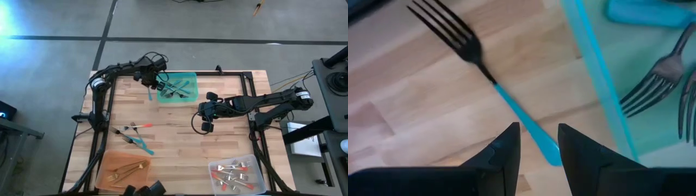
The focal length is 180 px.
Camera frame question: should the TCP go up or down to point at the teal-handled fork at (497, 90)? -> up
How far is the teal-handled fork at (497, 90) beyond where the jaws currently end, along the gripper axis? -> 1.7 inches
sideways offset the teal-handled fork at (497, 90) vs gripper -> 1.2 inches to the left
